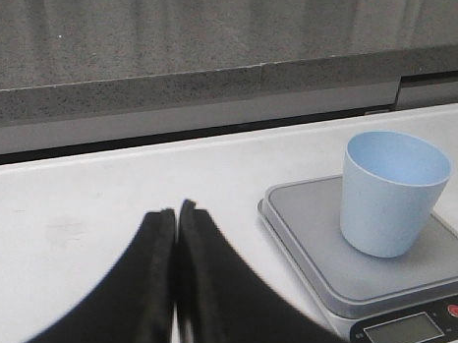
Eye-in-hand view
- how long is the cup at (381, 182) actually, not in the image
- 100 mm.
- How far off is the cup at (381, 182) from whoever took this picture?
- 348 mm.
